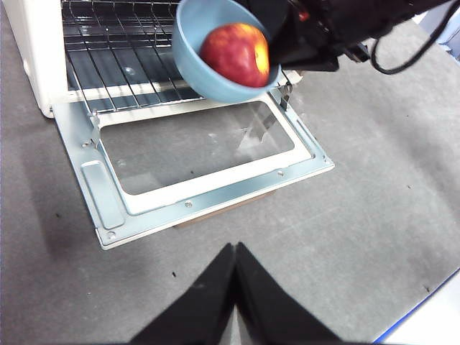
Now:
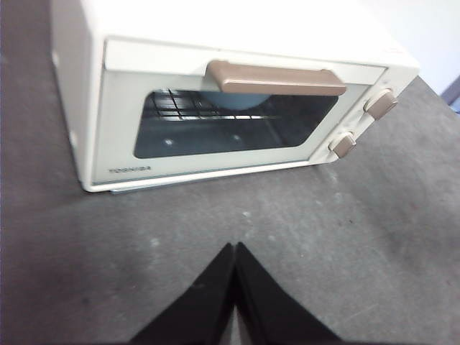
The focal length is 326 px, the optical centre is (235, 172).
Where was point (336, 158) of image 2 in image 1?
[301, 78]
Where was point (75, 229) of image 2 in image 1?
[43, 154]
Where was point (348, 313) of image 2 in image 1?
[311, 214]
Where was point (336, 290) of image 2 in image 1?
[300, 196]
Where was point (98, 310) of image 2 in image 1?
[72, 220]
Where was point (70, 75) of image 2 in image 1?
out of view
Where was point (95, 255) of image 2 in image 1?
[65, 175]
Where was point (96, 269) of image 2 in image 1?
[67, 187]
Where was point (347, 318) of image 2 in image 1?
[310, 218]
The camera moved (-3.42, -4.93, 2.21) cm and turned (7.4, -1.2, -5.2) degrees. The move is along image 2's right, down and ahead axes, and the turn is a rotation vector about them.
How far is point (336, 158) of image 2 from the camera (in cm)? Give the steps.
In image 1: (301, 78)
Lens distortion: small
With the camera's turn undone = (301, 78) rotated by (-7.4, 1.2, 5.2) degrees = (312, 128)
Parallax in y = 128 - 158 = -30 px
Pixels from centre = 128 - 172 = -44 px
Depth = (focal length · move down - pixels from centre · move ahead) / parallax = (326 · (-4.93) - (-44) · 2.21) / (-30) = (-1607.18 - (-97.24)) / (-30) = -1509.94 / (-30) = 50.3 cm
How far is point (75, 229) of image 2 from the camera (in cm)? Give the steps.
In image 1: (43, 154)
Lens distortion: small
With the camera's turn undone = (43, 154) rotated by (-7.4, 1.2, 5.2) degrees = (53, 179)
Parallax in y = 179 - 229 = -50 px
Pixels from centre = 179 - 172 = 7 px
Depth = (focal length · move down - pixels from centre · move ahead) / parallax = (326 · (-4.93) - 7 · 2.21) / (-50) = (-1607.18 - 15.47) / (-50) = -1622.65 / (-50) = 32.5 cm
